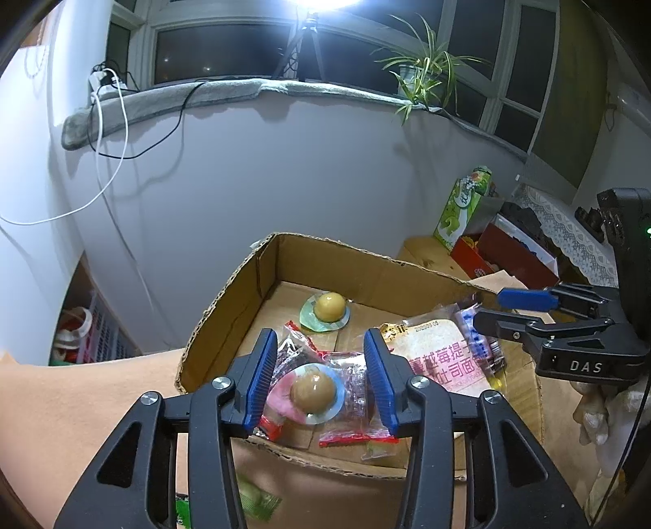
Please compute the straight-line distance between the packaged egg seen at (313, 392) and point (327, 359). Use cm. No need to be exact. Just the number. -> 3
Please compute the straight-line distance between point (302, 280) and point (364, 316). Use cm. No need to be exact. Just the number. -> 7
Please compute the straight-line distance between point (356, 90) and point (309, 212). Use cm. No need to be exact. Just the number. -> 32
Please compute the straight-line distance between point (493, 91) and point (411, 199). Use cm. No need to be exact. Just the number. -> 163
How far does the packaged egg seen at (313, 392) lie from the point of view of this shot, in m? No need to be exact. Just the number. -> 0.14
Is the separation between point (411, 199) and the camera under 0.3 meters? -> Nope.
